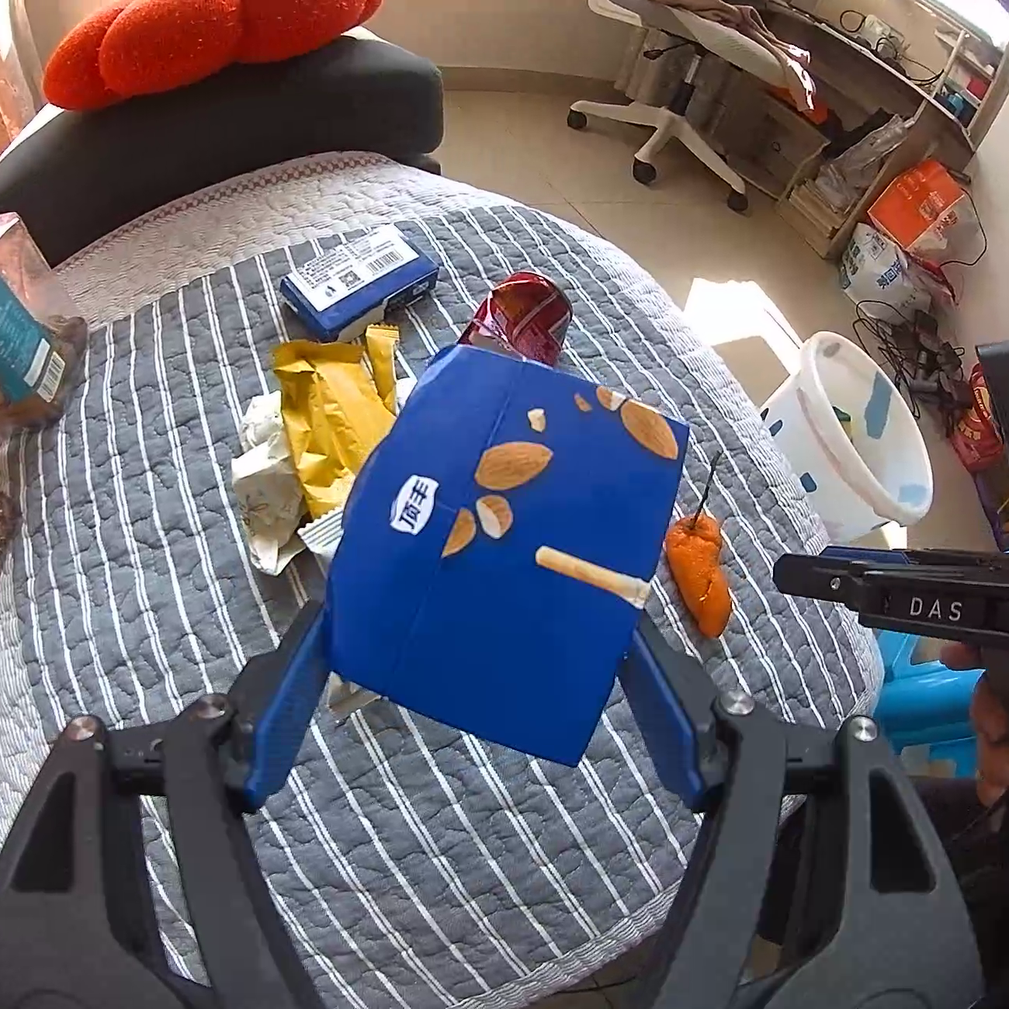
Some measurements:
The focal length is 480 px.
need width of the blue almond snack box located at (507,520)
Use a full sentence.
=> A grasp on the blue almond snack box located at (507,520) requires a jaw opening of about 68 mm.
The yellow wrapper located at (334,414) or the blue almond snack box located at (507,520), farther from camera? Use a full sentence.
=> Comparing the yellow wrapper located at (334,414) with the blue almond snack box located at (507,520), the object at greater depth is the yellow wrapper.
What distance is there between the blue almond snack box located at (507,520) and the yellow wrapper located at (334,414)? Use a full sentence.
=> The direct distance between the blue almond snack box located at (507,520) and the yellow wrapper located at (334,414) works out to 144 mm.
